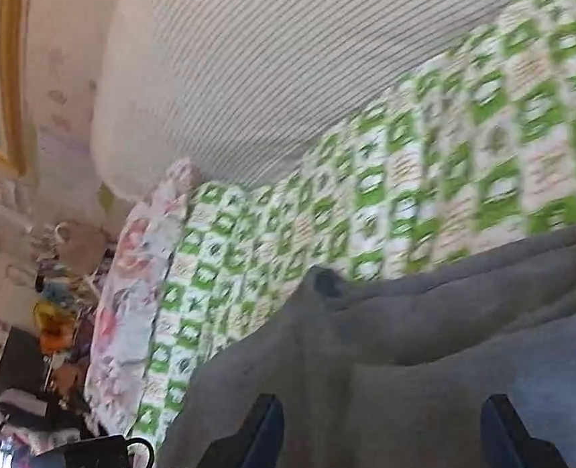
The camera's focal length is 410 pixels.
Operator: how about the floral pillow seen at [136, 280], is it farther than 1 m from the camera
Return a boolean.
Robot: false
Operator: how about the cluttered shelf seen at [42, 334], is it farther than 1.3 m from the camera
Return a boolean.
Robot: true
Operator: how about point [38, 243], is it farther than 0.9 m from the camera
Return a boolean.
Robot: true
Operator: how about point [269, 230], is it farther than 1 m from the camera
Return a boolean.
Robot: false
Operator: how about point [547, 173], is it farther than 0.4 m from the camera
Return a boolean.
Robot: false
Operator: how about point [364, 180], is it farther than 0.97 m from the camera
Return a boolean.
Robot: false
